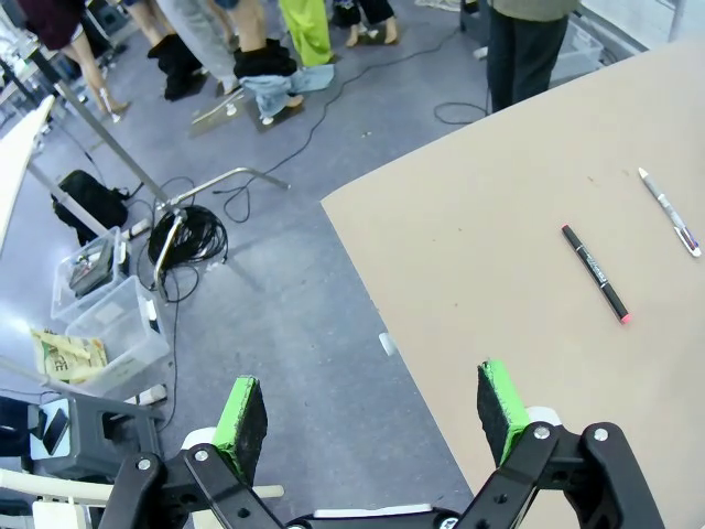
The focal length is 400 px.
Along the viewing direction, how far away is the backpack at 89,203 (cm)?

180.2 centimeters.

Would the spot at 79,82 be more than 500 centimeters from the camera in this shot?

No.

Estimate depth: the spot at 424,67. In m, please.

1.989 meters.

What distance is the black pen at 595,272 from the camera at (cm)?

37.8 centimeters.

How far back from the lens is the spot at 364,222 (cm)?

49.6 centimeters.

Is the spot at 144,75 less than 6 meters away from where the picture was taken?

Yes.

